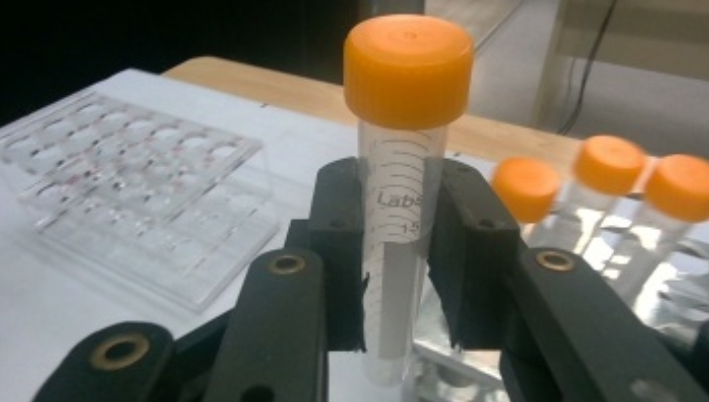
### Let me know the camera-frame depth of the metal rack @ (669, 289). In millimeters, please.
165 millimeters.

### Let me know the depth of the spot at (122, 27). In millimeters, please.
1195 millimeters.

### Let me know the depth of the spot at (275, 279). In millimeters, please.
69 millimeters.

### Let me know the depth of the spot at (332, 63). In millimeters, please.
1498 millimeters.

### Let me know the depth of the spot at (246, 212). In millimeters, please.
272 millimeters.

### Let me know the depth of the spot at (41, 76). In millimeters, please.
1026 millimeters.

